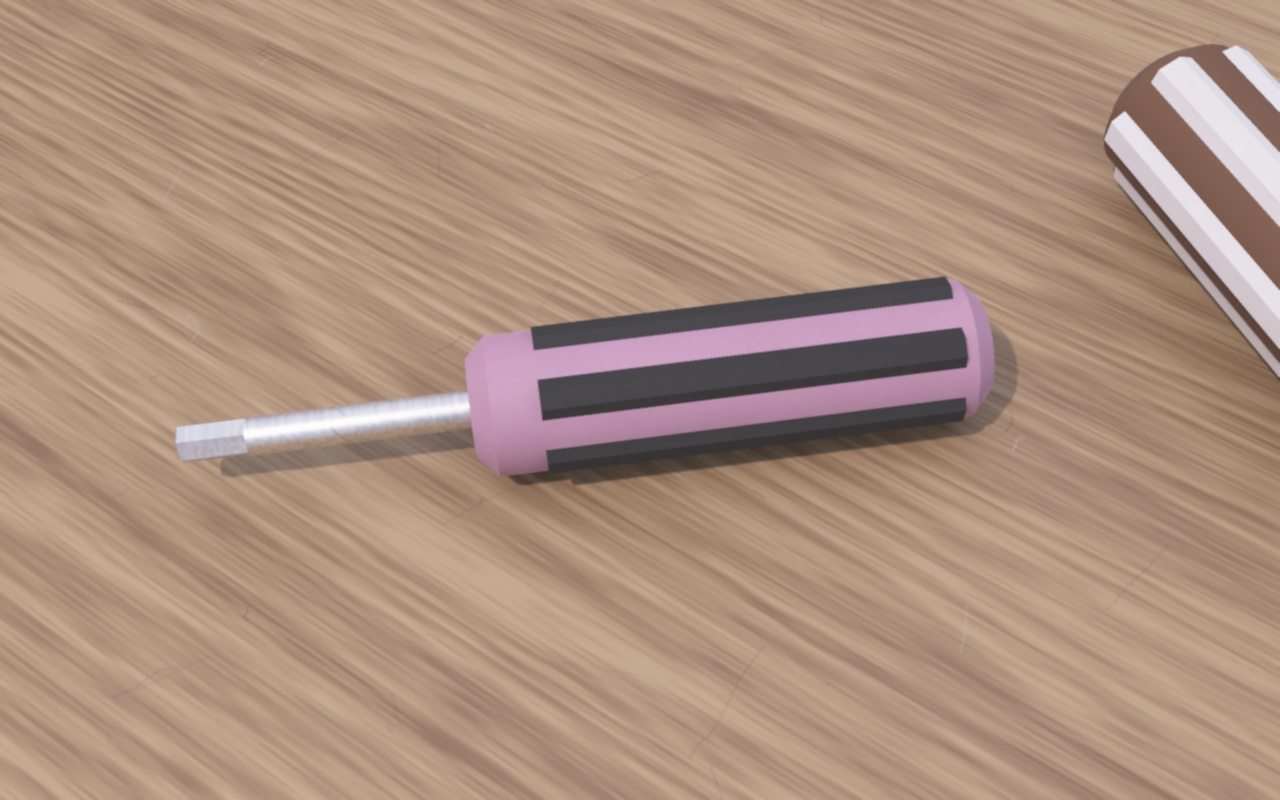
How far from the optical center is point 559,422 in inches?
8.96

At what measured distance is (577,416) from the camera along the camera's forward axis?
22.8cm

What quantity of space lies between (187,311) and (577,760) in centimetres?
10.3

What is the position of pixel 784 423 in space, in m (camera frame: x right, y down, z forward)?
(0.021, 0.003, 0.232)

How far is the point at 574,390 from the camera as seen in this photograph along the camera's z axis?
22.6 cm

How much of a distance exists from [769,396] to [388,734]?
7.0 cm

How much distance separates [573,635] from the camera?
226 mm

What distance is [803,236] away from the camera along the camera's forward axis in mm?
271

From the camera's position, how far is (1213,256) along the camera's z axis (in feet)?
0.804

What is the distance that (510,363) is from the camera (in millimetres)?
228

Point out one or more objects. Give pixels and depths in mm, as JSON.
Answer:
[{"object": "screwdriver", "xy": [676, 383], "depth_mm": 227}]

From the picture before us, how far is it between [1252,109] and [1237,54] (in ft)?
0.044

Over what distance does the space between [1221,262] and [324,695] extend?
0.479 ft

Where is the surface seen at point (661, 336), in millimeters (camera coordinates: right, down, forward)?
(3, -9, 231)

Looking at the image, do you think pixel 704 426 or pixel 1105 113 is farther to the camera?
pixel 1105 113

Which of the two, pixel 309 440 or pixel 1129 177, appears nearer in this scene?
pixel 309 440

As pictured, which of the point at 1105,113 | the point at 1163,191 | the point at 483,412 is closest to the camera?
the point at 483,412

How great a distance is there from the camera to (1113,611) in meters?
0.226
